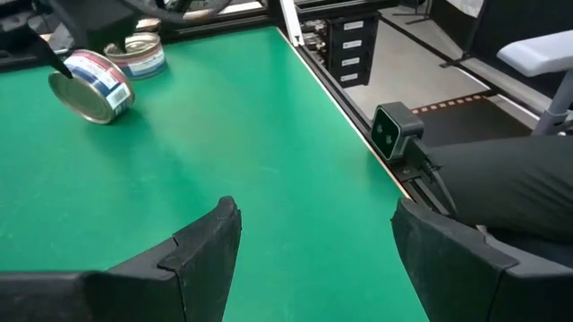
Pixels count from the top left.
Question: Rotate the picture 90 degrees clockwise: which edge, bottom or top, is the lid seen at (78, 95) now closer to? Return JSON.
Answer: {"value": "top"}

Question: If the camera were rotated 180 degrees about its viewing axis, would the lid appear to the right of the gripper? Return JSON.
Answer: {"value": "yes"}

